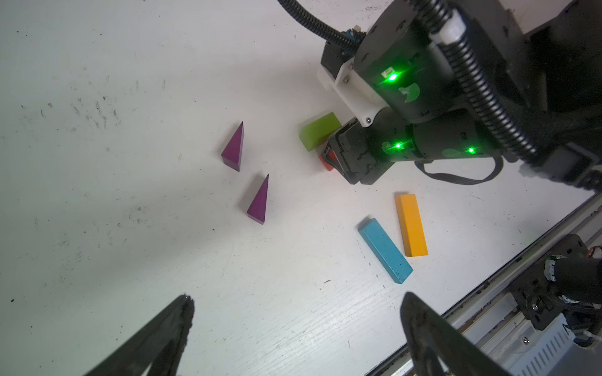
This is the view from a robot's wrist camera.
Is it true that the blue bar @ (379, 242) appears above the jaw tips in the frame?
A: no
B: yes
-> B
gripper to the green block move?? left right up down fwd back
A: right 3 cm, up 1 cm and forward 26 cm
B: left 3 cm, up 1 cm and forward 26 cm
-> A
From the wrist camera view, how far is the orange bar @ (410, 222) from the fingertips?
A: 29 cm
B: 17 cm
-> A
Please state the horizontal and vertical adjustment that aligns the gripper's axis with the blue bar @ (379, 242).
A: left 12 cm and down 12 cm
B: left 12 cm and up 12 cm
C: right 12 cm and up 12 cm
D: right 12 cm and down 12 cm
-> D
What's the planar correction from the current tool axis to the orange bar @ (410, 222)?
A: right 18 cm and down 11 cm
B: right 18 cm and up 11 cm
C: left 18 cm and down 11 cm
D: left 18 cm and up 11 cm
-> A
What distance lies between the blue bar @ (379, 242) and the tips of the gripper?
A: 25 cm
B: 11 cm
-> A
